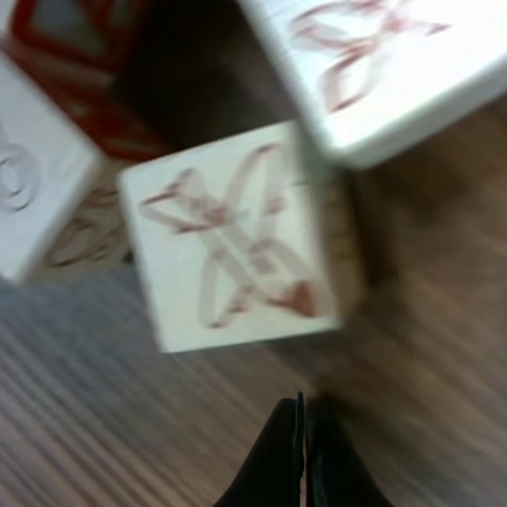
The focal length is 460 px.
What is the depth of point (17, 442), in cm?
12.4
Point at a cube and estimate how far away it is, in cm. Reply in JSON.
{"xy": [238, 210], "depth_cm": 6.5}
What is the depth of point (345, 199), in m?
0.089
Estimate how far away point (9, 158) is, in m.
0.075
